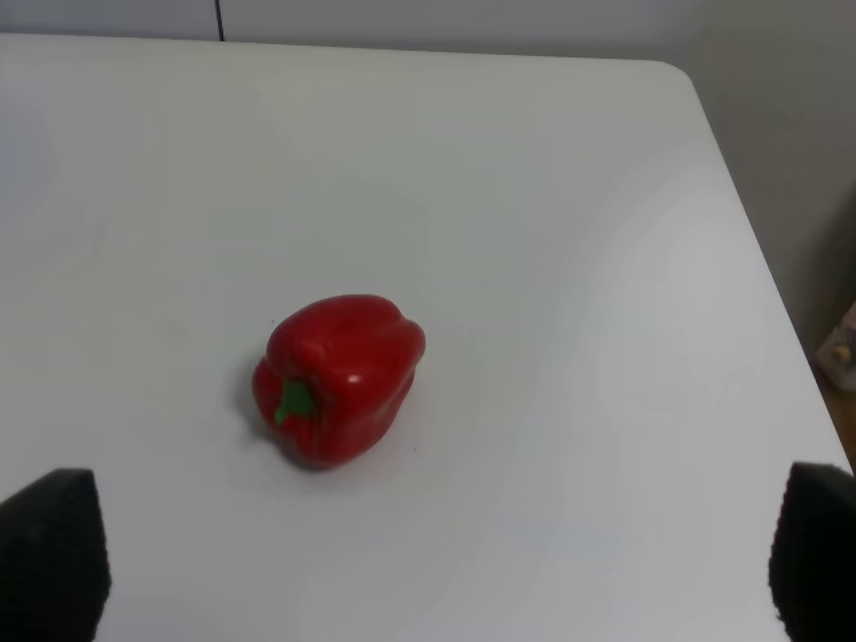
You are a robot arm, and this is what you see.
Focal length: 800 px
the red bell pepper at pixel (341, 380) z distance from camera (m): 0.367
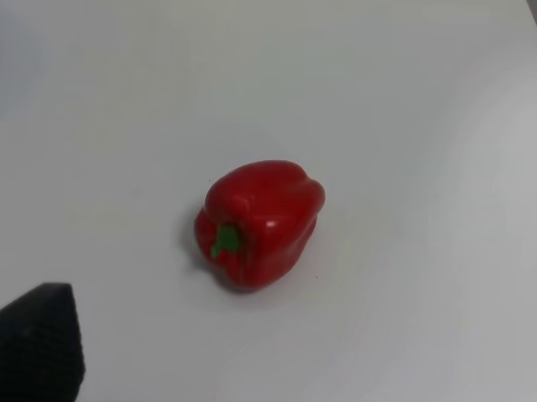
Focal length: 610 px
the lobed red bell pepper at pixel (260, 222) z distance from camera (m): 0.372
